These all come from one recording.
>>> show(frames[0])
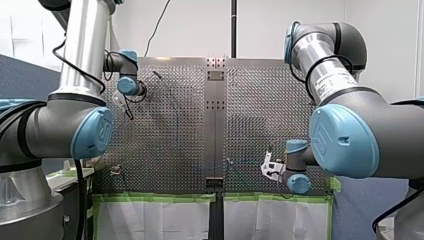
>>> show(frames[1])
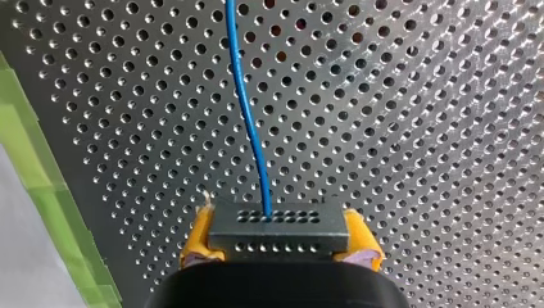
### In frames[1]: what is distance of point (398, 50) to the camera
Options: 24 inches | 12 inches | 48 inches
12 inches

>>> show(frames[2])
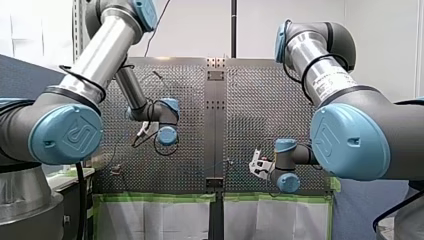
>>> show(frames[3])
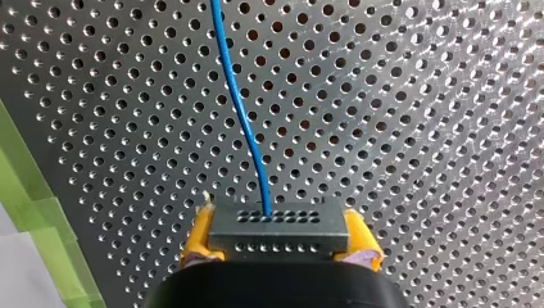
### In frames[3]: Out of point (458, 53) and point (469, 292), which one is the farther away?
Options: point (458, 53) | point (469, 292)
point (469, 292)

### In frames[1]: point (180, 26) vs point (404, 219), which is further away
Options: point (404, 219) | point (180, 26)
point (404, 219)

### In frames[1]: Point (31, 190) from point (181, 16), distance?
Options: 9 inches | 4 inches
9 inches

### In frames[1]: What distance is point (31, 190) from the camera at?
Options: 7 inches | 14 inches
14 inches

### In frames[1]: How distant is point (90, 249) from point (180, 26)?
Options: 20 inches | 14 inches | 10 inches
10 inches

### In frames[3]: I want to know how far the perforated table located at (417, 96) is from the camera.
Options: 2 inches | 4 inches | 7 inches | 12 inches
12 inches

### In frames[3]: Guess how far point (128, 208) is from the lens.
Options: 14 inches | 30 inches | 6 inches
14 inches

